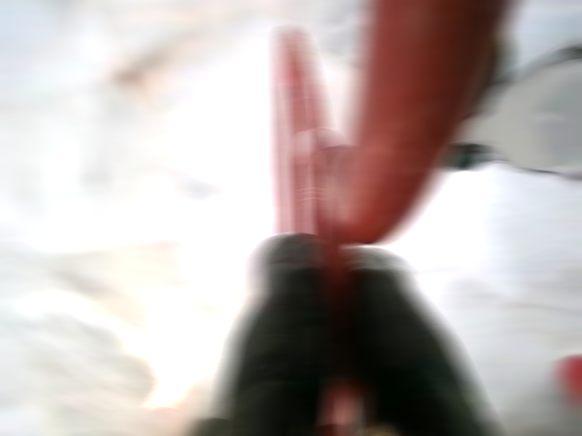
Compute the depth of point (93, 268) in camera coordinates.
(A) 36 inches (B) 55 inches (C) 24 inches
A
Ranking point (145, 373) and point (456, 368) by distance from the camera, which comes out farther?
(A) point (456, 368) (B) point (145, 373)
B
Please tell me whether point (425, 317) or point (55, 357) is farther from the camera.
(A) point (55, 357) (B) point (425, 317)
A
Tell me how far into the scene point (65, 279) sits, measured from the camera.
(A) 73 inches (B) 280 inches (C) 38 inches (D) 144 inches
C
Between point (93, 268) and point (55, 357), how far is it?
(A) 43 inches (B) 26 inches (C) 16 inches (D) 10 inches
C
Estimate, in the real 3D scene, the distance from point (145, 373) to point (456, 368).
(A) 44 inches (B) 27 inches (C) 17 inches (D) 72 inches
A
